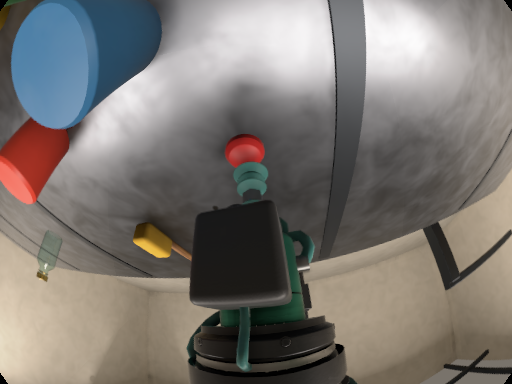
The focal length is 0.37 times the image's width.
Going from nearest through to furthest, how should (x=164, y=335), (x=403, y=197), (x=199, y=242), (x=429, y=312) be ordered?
(x=199, y=242) → (x=403, y=197) → (x=429, y=312) → (x=164, y=335)

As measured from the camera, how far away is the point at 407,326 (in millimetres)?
2959

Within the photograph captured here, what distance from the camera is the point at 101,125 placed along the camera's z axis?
0.11 m

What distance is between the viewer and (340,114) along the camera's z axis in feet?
0.42

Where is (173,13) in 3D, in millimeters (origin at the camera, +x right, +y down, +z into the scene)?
(-48, -103, 67)

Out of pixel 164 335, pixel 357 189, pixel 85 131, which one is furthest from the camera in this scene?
pixel 164 335

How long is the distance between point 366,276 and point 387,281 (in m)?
0.69

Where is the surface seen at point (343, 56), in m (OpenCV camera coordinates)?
(0.057, -0.089, 0.092)

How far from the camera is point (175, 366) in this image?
359.3cm

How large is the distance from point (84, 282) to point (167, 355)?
10.899ft

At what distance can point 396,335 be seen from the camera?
9.642 ft

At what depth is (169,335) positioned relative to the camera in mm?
4291

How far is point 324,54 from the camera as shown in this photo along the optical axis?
0.309 ft

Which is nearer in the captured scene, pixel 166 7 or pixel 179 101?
pixel 166 7

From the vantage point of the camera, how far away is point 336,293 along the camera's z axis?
4.24 meters

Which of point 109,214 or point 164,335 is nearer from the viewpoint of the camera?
point 109,214

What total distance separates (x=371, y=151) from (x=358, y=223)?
0.529ft

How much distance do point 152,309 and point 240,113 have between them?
7225mm

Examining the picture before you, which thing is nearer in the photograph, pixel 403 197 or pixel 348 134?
pixel 348 134

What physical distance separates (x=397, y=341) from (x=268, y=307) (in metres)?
6.03

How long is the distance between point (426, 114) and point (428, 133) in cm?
3.0

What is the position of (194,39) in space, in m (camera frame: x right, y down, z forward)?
(-0.037, -0.091, 0.083)

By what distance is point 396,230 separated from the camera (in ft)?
1.12
